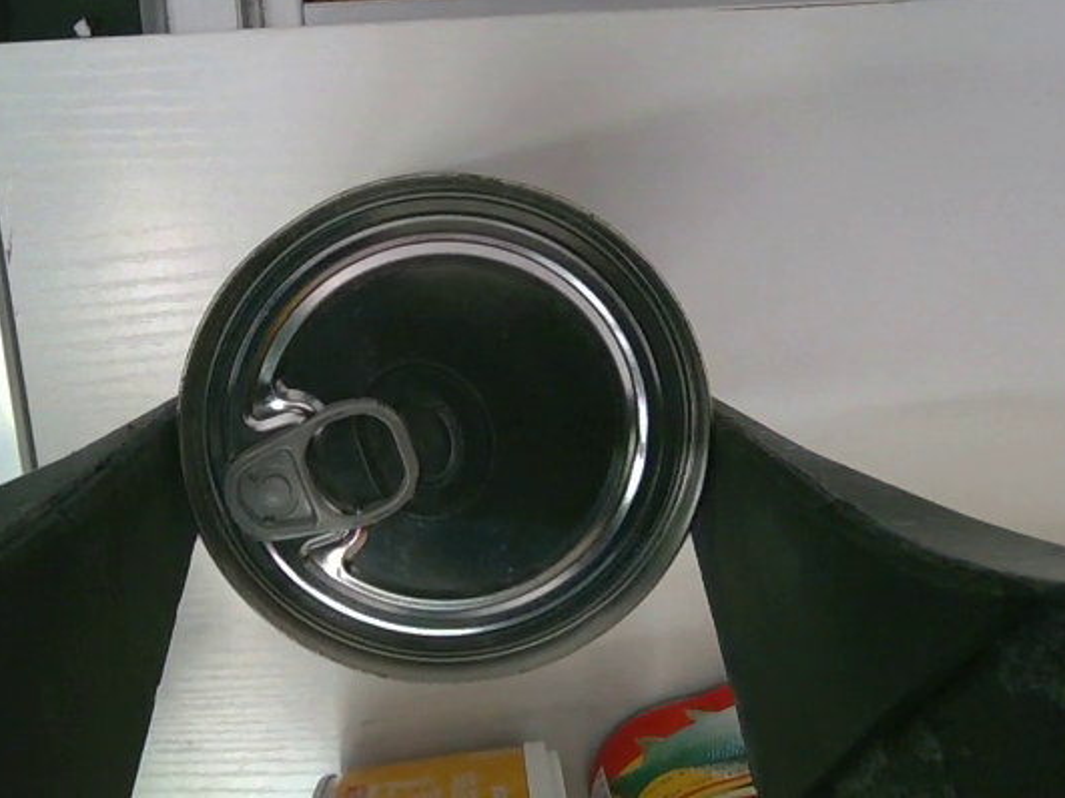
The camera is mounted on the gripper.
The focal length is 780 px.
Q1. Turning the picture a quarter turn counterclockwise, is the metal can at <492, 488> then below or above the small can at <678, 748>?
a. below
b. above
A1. a.

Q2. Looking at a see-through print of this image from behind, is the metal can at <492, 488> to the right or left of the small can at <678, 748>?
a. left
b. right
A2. b.

